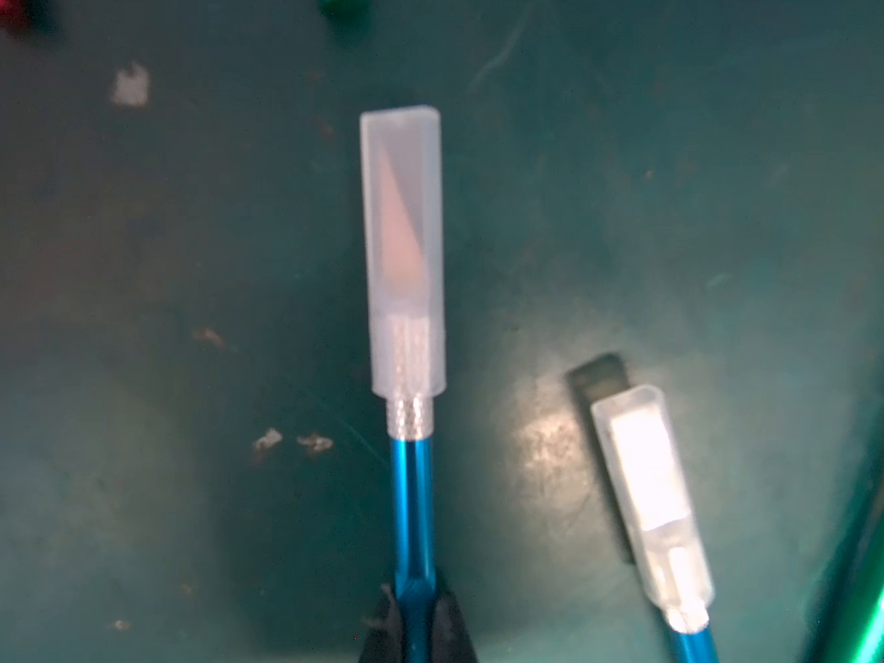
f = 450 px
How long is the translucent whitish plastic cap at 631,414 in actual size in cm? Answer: 4.9 cm
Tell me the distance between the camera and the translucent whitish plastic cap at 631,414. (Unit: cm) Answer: 7.9 cm
